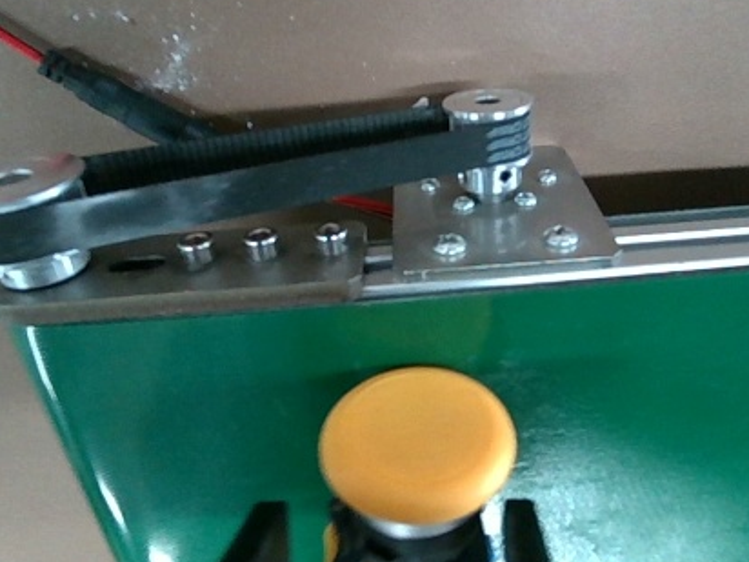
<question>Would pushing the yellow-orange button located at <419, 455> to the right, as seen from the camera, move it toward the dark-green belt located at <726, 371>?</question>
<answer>Yes</answer>
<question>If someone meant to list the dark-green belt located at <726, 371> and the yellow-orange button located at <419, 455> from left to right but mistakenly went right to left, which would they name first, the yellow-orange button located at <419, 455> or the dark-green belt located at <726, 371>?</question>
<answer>The dark-green belt</answer>
